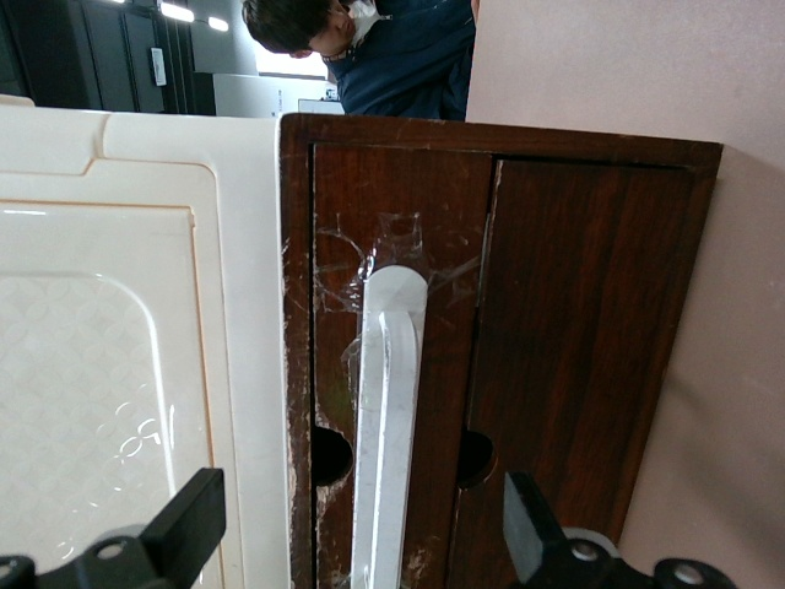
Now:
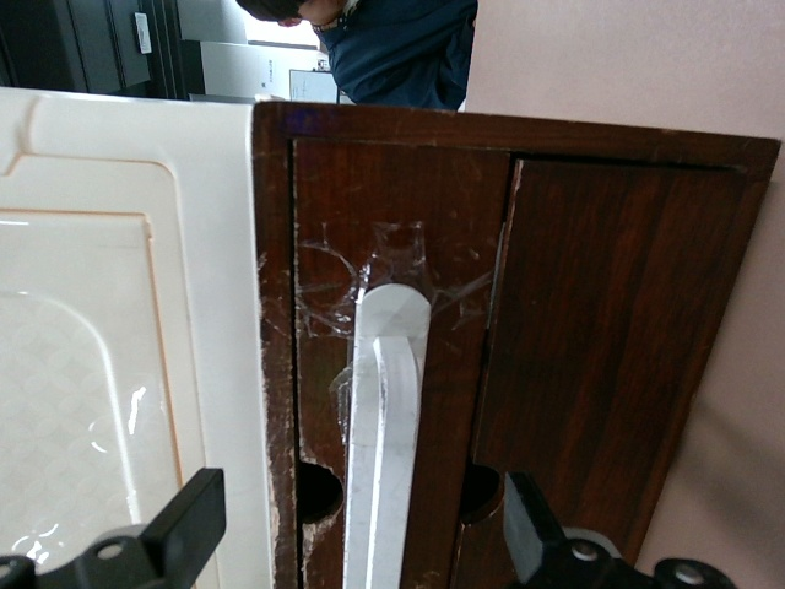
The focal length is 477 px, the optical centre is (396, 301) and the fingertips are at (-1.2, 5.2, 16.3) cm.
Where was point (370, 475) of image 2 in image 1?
[376, 439]
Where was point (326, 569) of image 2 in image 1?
[337, 530]
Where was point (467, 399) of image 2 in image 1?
[461, 370]
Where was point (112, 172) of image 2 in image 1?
[165, 172]
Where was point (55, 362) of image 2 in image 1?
[110, 334]
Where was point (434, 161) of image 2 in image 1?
[429, 161]
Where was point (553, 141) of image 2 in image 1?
[528, 145]
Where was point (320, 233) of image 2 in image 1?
[335, 222]
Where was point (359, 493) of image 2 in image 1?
[367, 456]
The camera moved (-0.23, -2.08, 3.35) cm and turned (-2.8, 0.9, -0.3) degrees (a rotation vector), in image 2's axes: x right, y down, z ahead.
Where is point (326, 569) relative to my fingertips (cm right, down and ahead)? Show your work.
Same point in image 1: (337, 530)
Lens distortion: small
With the camera's turn undone = (337, 530) rotated by (2.8, -0.9, 0.3) degrees = (330, 502)
Shift in y = 502 - 569 = -67 px
Pixels from centre = 502 - 301 = 201 px
Depth = (focal length · move down - pixels from centre · move ahead) / shift = (477 · (-2.08) - 201 · 3.35) / (-67) = (-992.16 - 673.35) / (-67) = -1665.51 / (-67) = 24.9 cm
Right of the camera ≈ -3.7 cm
Down from the camera ≈ 14.2 cm
Offset = (right, down, depth) - fingertips = (-3.7, 14.2, 24.9) - (-1.2, 5.2, 16.3) = (-2.5, 9.0, 8.6) cm
If I closed now, would that point be between the fingertips? no
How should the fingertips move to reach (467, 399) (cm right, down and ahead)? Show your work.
Same point in image 1: (461, 370)
Lens distortion: small
With the camera's turn undone = (461, 370) rotated by (2.8, -0.9, 0.3) degrees = (453, 347)
Shift in y = 347 - 399 = -52 px
Pixels from centre = 347 - 301 = 46 px
Depth = (focal length · move down - pixels from centre · move ahead) / shift = (477 · (-2.08) - 46 · 3.35) / (-52) = (-992.16 - 154.1) / (-52) = -1146.26 / (-52) = 22.0 cm
Right of the camera = (x - centre x) · depth / focal length = (467 - 396) · 22.0 / 477 = 3.3 cm
Down from the camera = (y - centre y) · depth / focal length = (399 - 301) · 22.0 / 477 = 4.5 cm
Offset = (right, down, depth) - fingertips = (3.3, 4.5, 22.0) - (-1.2, 5.2, 16.3) = (4.5, -0.7, 5.7) cm
If I closed now, would that point be between the fingertips? no
